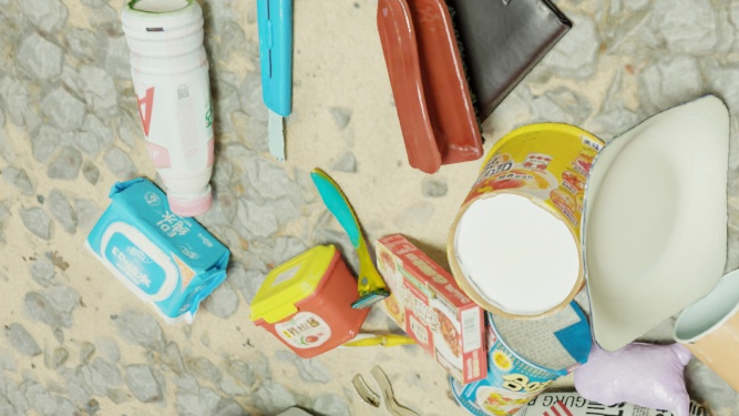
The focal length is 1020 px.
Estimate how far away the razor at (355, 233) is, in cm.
91.4
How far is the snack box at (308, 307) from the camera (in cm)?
94.9
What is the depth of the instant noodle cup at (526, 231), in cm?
79.5
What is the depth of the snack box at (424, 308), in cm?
87.0
